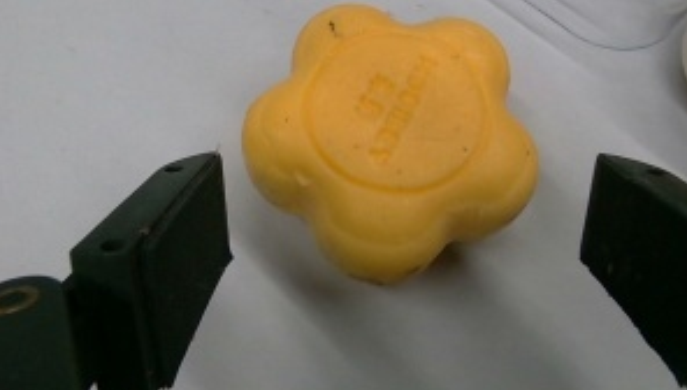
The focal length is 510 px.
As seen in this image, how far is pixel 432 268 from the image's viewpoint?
0.129 metres

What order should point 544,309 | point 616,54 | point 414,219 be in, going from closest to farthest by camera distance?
point 414,219
point 544,309
point 616,54

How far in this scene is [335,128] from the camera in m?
0.103

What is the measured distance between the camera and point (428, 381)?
121 millimetres

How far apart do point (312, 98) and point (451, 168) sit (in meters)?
0.032

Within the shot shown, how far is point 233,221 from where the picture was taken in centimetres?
13.4

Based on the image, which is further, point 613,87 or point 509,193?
point 613,87

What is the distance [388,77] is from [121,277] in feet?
0.218

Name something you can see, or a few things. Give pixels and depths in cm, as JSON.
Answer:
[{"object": "soap", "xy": [393, 156], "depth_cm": 10.1}, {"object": "table", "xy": [22, 35], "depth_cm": 15.2}]

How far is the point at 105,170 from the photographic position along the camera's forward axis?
13.9 cm

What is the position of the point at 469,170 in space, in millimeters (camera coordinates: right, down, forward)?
(25, -5, 101)

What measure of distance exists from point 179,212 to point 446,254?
75 mm

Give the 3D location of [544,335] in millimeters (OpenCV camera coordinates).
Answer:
(49, 34, 123)

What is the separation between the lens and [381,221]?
99 millimetres

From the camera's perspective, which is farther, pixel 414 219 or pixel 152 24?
pixel 152 24

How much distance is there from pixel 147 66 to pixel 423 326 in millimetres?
107

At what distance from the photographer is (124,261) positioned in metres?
0.064

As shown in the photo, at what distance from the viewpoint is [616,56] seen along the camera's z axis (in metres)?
0.146
